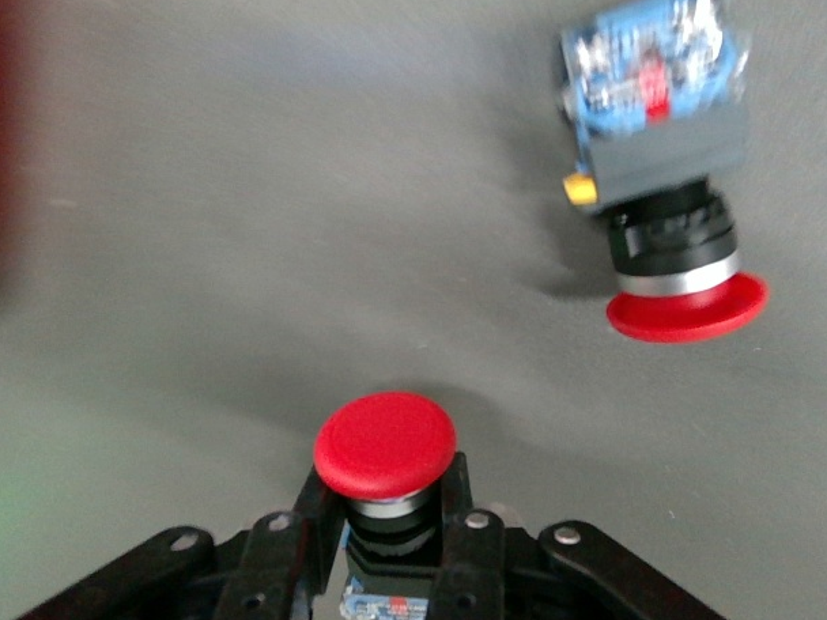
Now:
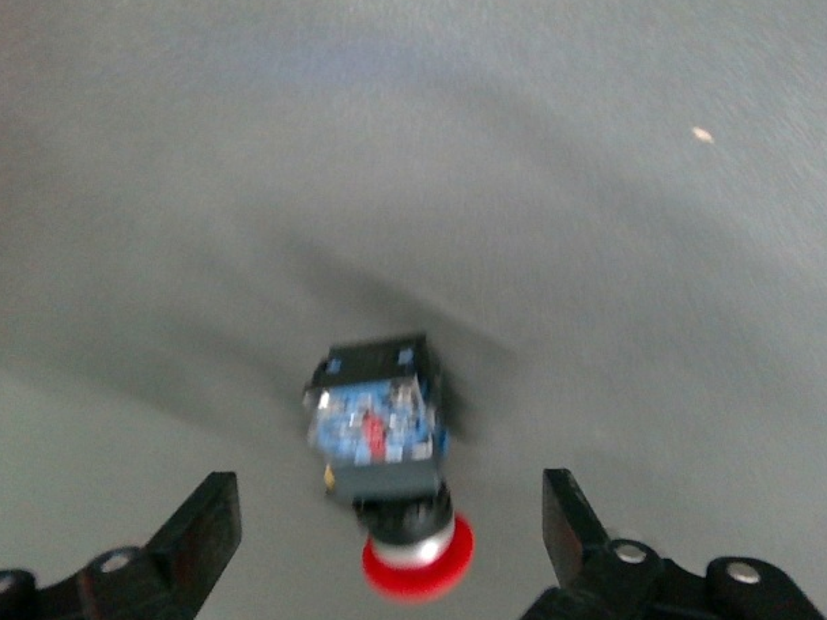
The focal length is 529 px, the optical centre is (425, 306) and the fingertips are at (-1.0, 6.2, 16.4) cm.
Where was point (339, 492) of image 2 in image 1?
[598, 201]
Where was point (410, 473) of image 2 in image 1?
[702, 141]
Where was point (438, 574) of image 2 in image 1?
[716, 314]
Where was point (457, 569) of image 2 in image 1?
[741, 310]
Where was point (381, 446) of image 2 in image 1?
[664, 102]
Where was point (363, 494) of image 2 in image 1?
[632, 190]
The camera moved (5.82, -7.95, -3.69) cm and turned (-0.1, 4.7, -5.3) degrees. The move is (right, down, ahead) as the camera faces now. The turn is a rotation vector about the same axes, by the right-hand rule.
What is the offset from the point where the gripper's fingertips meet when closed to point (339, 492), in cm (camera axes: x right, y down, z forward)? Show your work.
Match in image 1: (598, 201)
Lens distortion: small
Corrected for the turn = (598, 201) rotated by (0.1, -4.7, 5.3) degrees = (560, 217)
Parallax in y = 217 - 492 = -275 px
Pixels from centre = 217 - 306 = -89 px
Depth = (focal length * move down - pixels from centre * move ahead) / parallax = (529 * (-7.95) - (-89) * (-3.69)) / (-275) = (-4205.55 - 328.41) / (-275) = -4533.96 / (-275) = 16.5 cm
Right of the camera = (x - centre x) * depth / focal length = (339 - 425) * 16.5 / 529 = -2.7 cm
Down from the camera = (y - centre y) * depth / focal length = (492 - 306) * 16.5 / 529 = 5.8 cm
From the fingertips = (right, down, depth) - fingertips = (-2.7, 5.8, 16.5) - (-1.0, 6.2, 16.4) = (-1.7, -0.4, 0.1) cm
If I closed now, would that point be between the fingertips? yes
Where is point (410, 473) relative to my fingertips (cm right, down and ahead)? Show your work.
Match in image 1: (702, 141)
Lens distortion: small
Corrected for the turn = (702, 141) rotated by (0.1, -4.7, 5.3) degrees = (662, 170)
Parallax in y = 170 - 473 = -303 px
Pixels from centre = 170 - 306 = -136 px
Depth = (focal length * move down - pixels from centre * move ahead) / parallax = (529 * (-7.95) - (-136) * (-3.69)) / (-303) = (-4205.55 - 501.84) / (-303) = -4707.39 / (-303) = 15.5 cm
Right of the camera = (x - centre x) * depth / focal length = (410 - 425) * 15.5 / 529 = -0.4 cm
Down from the camera = (y - centre y) * depth / focal length = (473 - 306) * 15.5 / 529 = 4.9 cm
From the fingertips = (right, down, depth) - fingertips = (-0.4, 4.9, 15.5) - (-1.0, 6.2, 16.4) = (0.6, -1.3, -0.9) cm
If I closed now, would that point be between the fingertips? maybe
